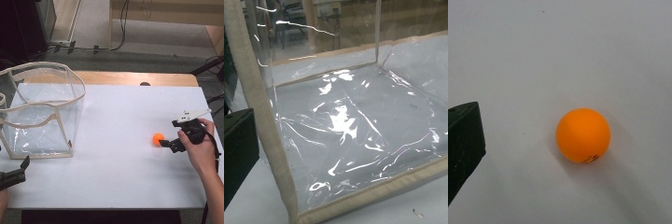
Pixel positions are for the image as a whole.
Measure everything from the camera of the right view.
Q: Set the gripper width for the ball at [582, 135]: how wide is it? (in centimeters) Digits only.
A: 3.8
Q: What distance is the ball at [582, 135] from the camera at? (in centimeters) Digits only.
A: 13.4
